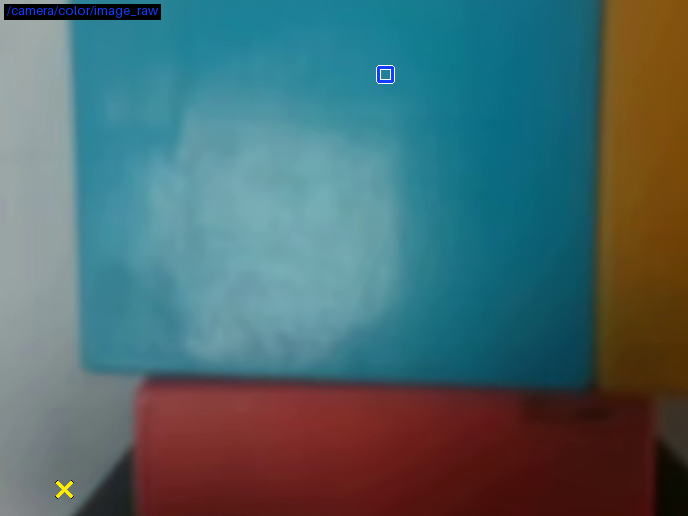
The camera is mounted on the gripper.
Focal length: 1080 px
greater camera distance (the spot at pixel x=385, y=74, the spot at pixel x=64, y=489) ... The spot at pixel x=64, y=489
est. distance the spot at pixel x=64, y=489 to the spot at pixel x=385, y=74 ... 8.3 centimetres
